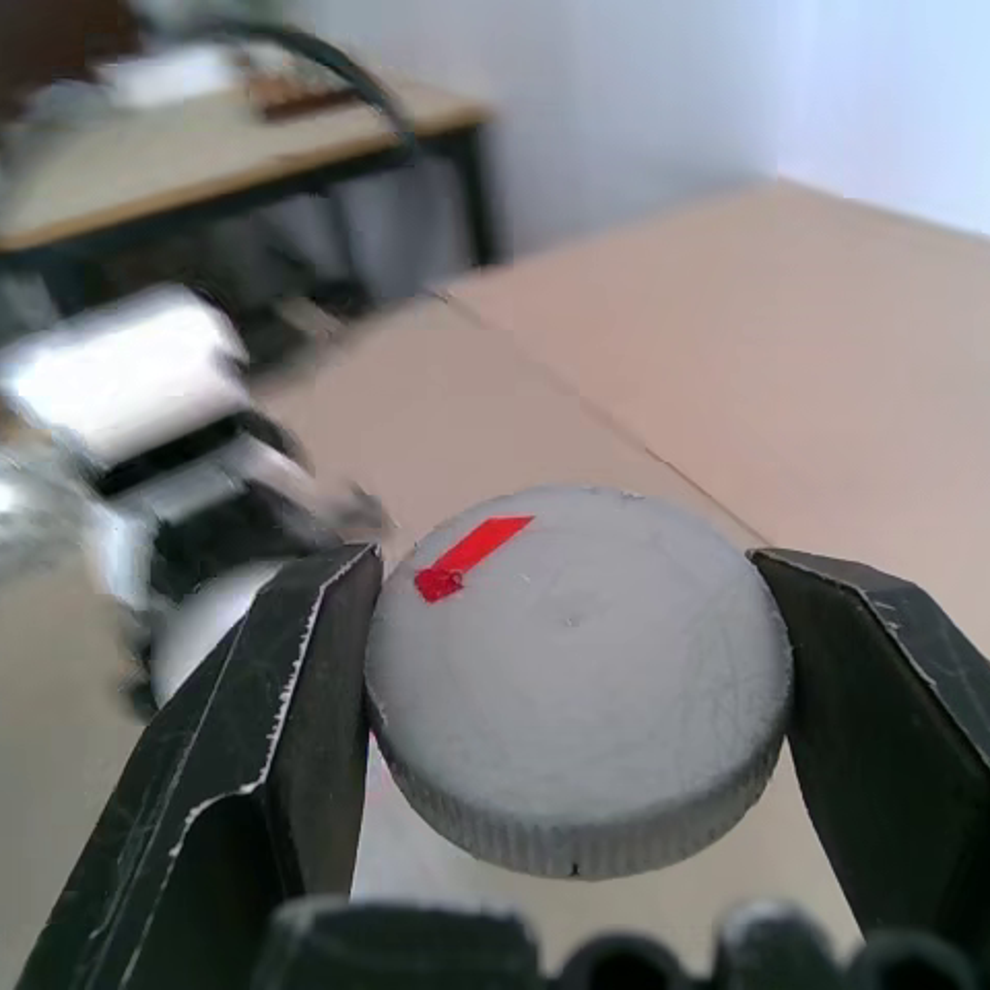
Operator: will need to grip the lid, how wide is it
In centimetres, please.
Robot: Around 4.4 centimeters across.
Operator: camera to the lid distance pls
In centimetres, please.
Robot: The lid sits about 8.2 centimeters away.
